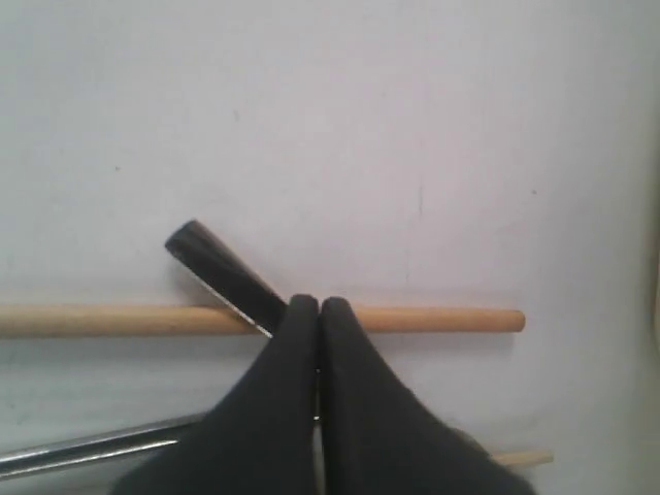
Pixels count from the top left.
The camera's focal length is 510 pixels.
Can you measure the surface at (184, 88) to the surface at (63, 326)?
Around 6.1 centimetres.

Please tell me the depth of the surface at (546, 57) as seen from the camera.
Around 15.2 centimetres.

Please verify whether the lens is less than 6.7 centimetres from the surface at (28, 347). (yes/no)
No.

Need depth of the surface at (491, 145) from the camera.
Around 15.1 centimetres.

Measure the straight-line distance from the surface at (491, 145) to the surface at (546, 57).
Around 3.1 centimetres.

